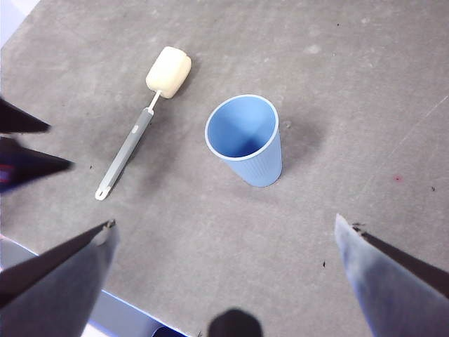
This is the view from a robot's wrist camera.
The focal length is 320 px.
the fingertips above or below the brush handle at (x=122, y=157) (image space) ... below
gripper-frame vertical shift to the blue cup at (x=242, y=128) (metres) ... 0.026 down
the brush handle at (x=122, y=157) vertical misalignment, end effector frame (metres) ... 0.092 down
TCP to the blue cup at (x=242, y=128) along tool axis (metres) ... 0.275
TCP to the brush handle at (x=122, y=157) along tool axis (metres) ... 0.352
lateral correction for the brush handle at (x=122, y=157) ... left
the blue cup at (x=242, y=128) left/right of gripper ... right
